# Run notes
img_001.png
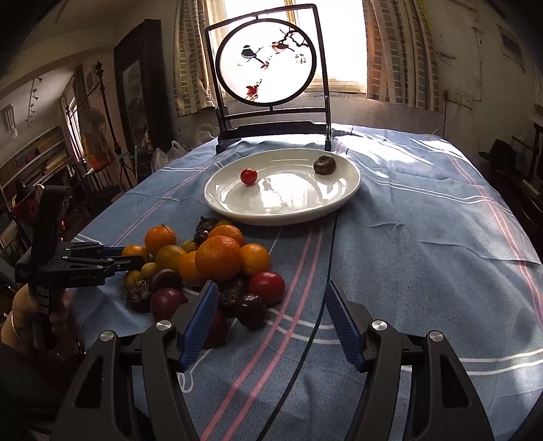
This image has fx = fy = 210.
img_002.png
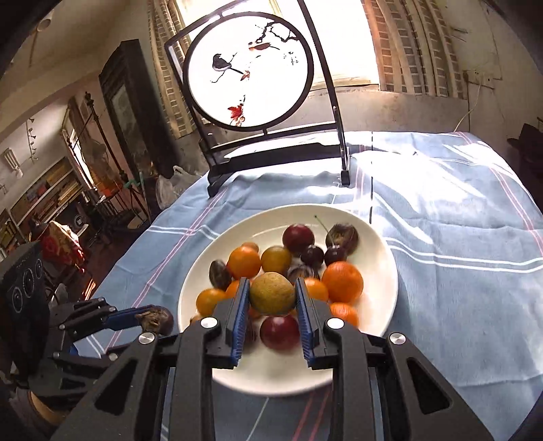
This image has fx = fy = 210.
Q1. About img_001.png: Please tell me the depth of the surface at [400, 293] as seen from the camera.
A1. ~165 millimeters.

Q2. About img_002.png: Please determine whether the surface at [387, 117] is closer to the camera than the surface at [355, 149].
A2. No.

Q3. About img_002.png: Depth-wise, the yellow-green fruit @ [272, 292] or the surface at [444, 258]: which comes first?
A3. The yellow-green fruit @ [272, 292].

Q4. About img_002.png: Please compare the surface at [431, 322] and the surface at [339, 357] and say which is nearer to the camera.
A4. The surface at [339, 357].

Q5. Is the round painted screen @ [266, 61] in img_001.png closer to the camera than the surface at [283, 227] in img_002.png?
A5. No.

